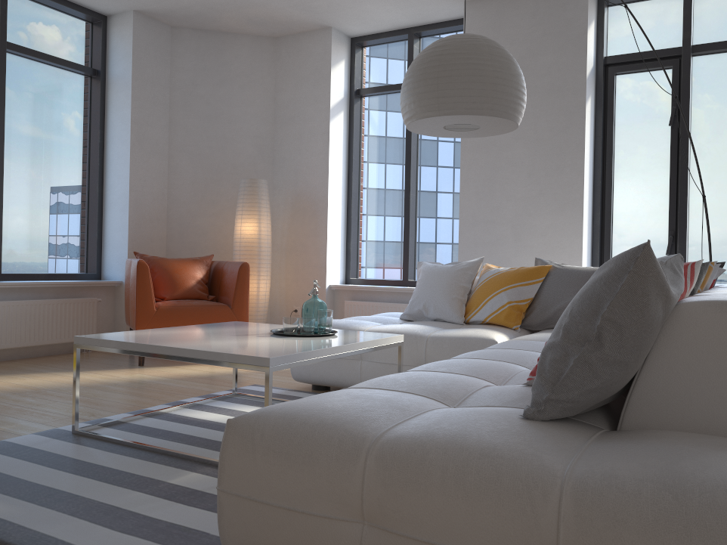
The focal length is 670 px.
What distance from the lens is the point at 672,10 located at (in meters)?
5.20

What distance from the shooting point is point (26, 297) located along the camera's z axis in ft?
17.2

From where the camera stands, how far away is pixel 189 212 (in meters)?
6.34

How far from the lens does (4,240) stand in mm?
5395

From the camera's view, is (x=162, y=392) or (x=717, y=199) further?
(x=717, y=199)

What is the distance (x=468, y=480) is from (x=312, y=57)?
220 inches

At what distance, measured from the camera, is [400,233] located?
6367 millimetres

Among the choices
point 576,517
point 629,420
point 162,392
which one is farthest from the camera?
point 162,392

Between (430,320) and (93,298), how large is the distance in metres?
3.00

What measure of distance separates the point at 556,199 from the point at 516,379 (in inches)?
126

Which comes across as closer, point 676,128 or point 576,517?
point 576,517

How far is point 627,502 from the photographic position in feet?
3.89

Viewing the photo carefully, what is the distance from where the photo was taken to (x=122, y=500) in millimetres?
2155

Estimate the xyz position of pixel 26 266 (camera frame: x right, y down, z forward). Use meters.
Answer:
(-2.82, -0.05, 5.56)

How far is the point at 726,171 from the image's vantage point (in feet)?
16.5

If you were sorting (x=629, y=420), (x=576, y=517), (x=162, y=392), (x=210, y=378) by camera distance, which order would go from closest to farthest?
(x=576, y=517), (x=629, y=420), (x=162, y=392), (x=210, y=378)

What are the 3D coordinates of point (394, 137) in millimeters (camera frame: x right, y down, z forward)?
(299, -1287, 6400)

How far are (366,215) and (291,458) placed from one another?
16.8 ft

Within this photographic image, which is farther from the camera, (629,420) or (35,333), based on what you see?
(35,333)

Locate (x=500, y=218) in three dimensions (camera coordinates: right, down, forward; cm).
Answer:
(110, -43, 540)

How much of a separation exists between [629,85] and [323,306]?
351 centimetres

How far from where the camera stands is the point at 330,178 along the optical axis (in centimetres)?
625

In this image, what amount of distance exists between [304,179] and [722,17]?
3.65 metres
